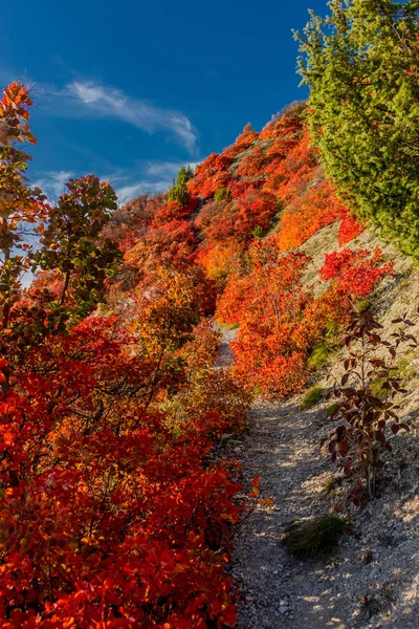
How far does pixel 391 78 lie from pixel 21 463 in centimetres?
1007

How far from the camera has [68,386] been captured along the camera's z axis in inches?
187

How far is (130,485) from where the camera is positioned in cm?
612

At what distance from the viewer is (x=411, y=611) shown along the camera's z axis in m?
3.95

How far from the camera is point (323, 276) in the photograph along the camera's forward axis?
734 inches

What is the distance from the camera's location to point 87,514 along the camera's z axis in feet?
13.4

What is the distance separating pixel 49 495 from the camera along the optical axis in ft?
11.2

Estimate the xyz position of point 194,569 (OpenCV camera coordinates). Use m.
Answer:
(-0.14, 2.42, 3.49)

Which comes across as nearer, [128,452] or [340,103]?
[128,452]

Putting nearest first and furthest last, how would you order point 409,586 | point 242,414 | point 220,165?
1. point 409,586
2. point 242,414
3. point 220,165

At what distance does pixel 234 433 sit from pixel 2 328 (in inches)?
321

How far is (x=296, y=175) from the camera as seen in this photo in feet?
120

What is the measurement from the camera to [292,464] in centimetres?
876

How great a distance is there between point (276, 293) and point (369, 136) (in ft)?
29.8

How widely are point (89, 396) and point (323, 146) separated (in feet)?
26.8

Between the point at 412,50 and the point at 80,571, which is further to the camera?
the point at 412,50

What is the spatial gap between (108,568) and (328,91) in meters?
10.4

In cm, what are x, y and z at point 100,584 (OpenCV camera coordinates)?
(-101, 250, 340)

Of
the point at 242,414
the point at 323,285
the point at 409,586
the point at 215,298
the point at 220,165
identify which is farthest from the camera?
the point at 220,165

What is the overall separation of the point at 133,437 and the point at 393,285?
1216 cm

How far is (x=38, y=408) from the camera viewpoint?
14.1ft

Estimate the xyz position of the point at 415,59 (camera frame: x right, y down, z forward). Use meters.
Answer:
(4.50, -5.57, 8.02)

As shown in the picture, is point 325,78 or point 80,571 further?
point 325,78
